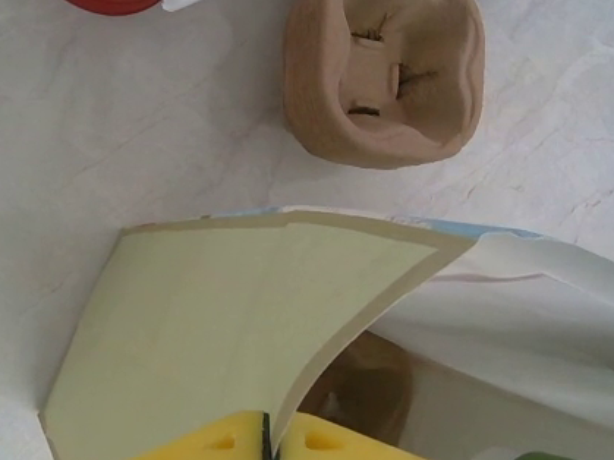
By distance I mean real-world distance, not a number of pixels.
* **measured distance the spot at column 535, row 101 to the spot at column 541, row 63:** 33 millimetres.
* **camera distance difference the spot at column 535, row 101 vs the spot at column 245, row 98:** 120 millimetres.
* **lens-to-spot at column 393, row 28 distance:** 338 millimetres.
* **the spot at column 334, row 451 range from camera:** 75 millimetres.
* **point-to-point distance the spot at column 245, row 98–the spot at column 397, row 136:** 105 millimetres.
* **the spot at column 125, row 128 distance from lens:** 320 millimetres.
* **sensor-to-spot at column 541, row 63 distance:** 479 millimetres.
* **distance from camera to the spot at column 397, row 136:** 303 millimetres.
